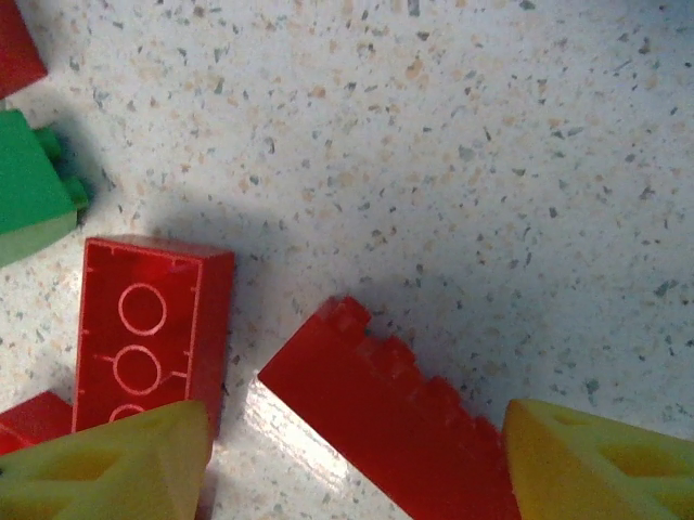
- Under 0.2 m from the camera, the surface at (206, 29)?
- Yes.
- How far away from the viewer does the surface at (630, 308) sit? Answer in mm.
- About 111 mm.
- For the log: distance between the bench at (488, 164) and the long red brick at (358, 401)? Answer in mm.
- About 69 mm.
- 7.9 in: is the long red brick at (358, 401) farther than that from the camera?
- No.
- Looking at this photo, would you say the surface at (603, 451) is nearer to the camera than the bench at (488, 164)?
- Yes.
